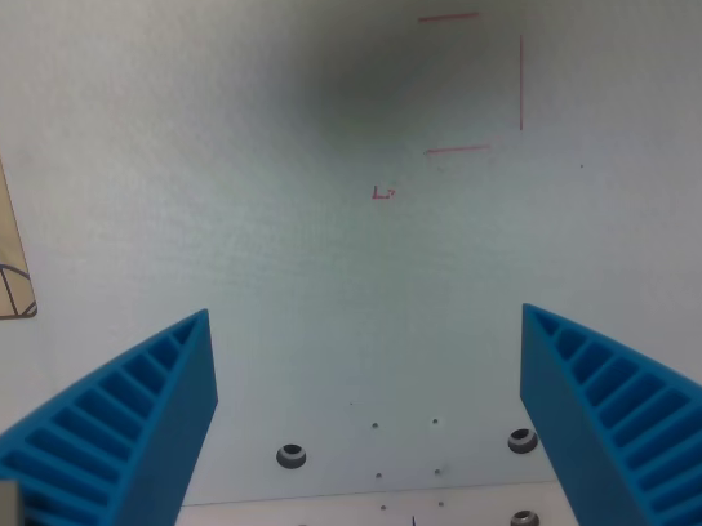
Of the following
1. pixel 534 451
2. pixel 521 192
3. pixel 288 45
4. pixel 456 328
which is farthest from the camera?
pixel 534 451

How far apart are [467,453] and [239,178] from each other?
0.712 ft

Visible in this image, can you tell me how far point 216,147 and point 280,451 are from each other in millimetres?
191

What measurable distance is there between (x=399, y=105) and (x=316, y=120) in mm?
43

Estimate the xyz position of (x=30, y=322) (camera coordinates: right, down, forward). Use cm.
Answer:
(-18.1, 3.4, 44.5)

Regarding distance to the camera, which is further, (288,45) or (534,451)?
(534,451)

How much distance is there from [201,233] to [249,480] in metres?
0.16

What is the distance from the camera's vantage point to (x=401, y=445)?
18.74 inches

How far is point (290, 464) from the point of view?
0.48 meters

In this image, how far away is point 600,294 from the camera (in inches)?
17.34

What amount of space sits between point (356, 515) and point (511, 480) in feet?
0.33

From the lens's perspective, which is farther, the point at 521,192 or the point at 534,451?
the point at 534,451

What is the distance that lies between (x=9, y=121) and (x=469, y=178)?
236 mm

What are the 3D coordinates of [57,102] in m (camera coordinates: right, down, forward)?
(-0.147, -0.080, 0.397)

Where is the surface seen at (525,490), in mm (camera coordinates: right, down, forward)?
(109, 142, 487)

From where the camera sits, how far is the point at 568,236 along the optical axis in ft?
1.40

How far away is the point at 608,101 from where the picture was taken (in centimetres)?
39.9

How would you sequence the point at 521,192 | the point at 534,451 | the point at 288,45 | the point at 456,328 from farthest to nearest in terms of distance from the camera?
the point at 534,451, the point at 456,328, the point at 521,192, the point at 288,45

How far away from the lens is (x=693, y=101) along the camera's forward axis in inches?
15.73

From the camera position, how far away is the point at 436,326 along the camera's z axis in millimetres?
447

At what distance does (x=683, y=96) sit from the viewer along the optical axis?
398 millimetres

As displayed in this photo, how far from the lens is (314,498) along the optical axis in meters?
0.49
